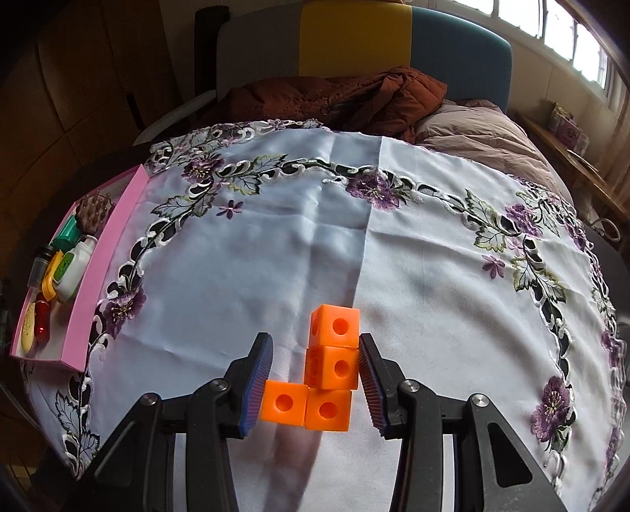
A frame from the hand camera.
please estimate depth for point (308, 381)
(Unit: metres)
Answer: 0.109 metres.
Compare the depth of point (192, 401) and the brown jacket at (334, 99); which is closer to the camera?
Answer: Point (192, 401).
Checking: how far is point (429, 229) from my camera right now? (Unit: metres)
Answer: 0.208 metres.
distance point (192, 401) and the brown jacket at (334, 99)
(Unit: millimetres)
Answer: 620 millimetres.
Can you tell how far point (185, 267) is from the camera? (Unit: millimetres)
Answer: 189 millimetres.
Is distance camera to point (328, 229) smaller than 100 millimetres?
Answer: No.
